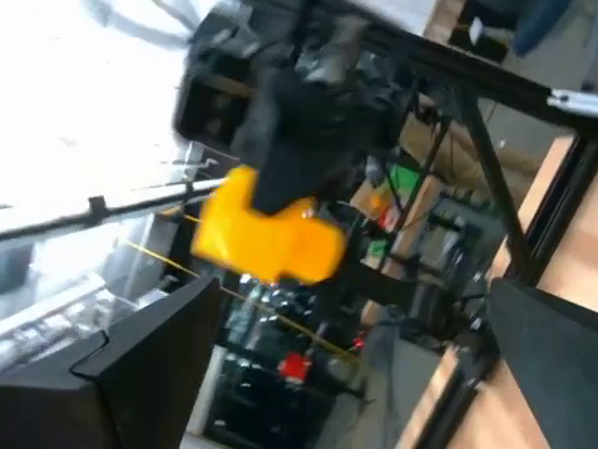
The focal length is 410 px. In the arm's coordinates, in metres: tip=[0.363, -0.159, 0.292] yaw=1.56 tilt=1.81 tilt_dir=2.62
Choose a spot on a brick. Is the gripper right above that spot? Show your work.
Brick: at (263, 230)
Where the gripper would land: right of the image
Error right in the image ≈ 0.012 m (measured parallel to the ground, though from here the point appears left of the landing spot)
Error up in the image ≈ 0.055 m
Image right, in the arm's axes = (cos(yaw), sin(yaw)) = (cos(1.56), sin(1.56)) = (0.011, 1.000)
Image up, in the arm's axes = (-sin(yaw), cos(yaw)) = (-1.000, 0.011)
Move = error right * image right + error up * image up = 0.012 * (0.011, 1.000) + 0.055 * (-1.000, 0.011) = (-0.055, 0.013) m
Target = tip + move = (0.363, -0.159) + (-0.055, 0.013) = (0.308, -0.146) m
Length of the move = sqrt((-0.055)^2 + 0.013^2) = 0.057 m
Lined up (within 0.02 m)? 0.057 >= 0.02, so no
